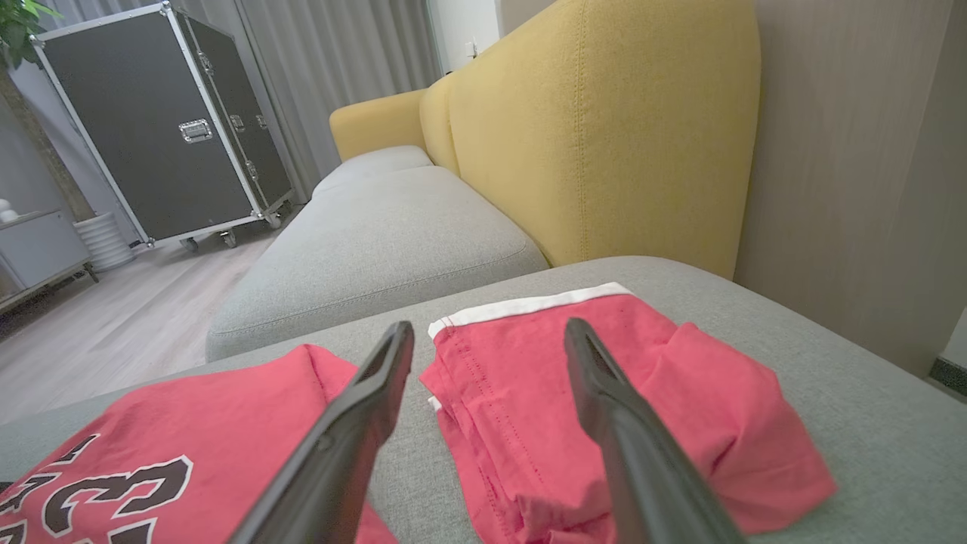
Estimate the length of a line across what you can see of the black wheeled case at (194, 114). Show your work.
True size: about 107.6 cm
Endpoints: (96, 159), (252, 89)
Size in pixels = sqrt((252 - 96)^2 + (159 - 89)^2) = 171 px
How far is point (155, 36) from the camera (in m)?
1.813
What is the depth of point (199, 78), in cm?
194.3
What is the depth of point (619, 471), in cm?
7.3
